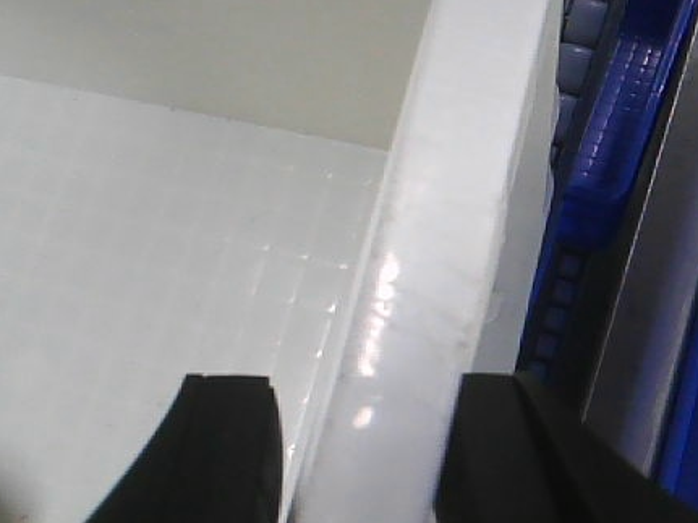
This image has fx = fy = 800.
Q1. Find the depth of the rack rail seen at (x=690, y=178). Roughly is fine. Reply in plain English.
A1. Estimated at 41 cm.

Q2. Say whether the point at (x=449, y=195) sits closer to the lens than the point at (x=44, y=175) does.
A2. yes

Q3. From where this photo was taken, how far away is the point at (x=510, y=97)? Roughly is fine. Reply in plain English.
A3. It's about 12 cm away.

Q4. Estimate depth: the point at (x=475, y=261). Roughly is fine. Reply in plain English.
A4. Looks like 11 cm.

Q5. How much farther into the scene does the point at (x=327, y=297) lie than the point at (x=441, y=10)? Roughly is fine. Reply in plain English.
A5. 20 cm farther.

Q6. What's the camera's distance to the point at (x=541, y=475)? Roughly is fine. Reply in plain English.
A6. It's 9 cm away.

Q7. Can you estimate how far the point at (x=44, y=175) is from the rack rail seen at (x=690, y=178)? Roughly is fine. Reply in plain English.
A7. 32 cm or so.

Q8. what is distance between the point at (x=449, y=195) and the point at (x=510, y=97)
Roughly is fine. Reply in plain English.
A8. About 2 cm apart.

